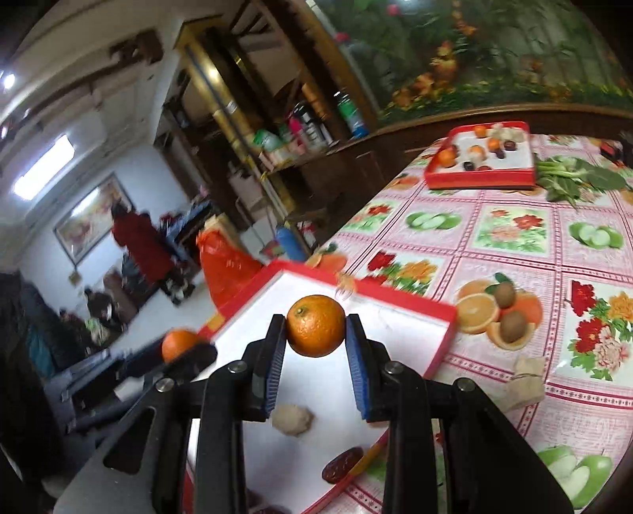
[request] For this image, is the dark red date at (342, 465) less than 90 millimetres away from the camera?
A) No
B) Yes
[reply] A
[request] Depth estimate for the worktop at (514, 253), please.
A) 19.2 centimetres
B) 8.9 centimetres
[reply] A
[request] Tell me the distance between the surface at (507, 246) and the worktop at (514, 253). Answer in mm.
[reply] 14 millimetres
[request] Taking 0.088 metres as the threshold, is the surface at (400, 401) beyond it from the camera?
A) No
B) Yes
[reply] A
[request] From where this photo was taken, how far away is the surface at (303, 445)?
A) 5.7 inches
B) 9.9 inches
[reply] A
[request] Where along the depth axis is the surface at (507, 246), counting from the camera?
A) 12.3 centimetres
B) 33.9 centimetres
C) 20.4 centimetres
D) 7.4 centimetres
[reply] C
